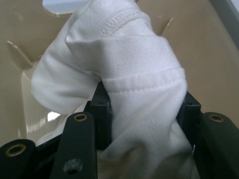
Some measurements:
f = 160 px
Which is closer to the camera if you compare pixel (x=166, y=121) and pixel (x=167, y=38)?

pixel (x=166, y=121)

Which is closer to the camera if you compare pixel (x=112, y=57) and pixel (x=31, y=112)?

pixel (x=112, y=57)

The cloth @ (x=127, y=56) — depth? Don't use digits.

seventy-four millimetres

